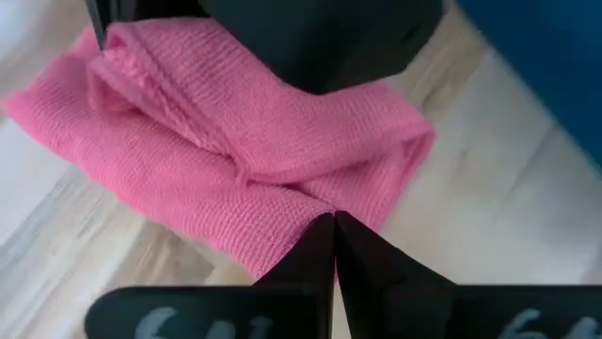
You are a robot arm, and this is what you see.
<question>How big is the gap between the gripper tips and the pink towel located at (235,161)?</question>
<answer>Looks like 4.4 centimetres.</answer>
